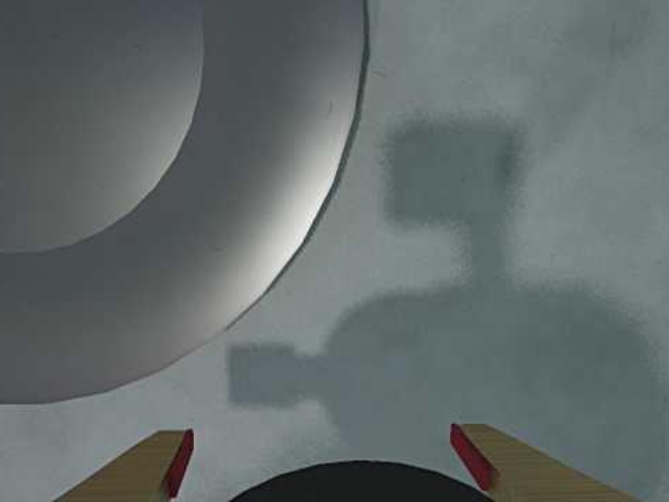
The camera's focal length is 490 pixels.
A straight line from the spot at [554, 201] to the plate at [80, 180] would be 172 millimeters long.
A straight line from the spot at [432, 300] to the spot at [637, 25] would be 115 millimeters long.
A straight line from the spot at [388, 197] to the spot at [298, 94] would be 48 millimeters long.
A straight line from the spot at [275, 426] to the spot at [80, 361] would be 77 millimeters long.
In camera coordinates, the plate at [80, 180] has a depth of 176 millimeters.
Relative to the camera, the spot at [637, 25] sits at a depth of 174 millimeters.
